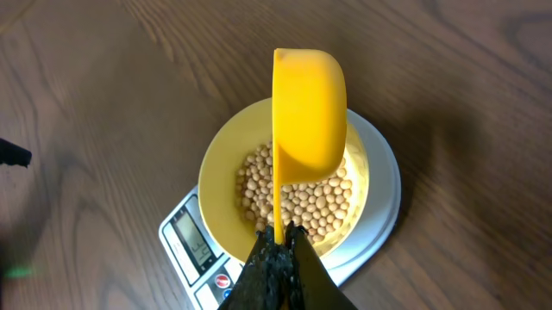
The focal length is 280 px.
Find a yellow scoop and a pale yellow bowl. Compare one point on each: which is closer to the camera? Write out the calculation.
Yellow scoop: at (309, 97), depth: about 10.1 cm
Pale yellow bowl: at (246, 132), depth: about 22.5 cm
Comparison: 10.1 < 22.5
Answer: yellow scoop
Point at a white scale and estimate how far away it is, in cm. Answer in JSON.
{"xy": [208, 270], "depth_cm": 24.8}
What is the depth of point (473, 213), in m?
0.209
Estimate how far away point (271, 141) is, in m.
0.236
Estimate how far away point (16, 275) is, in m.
0.358
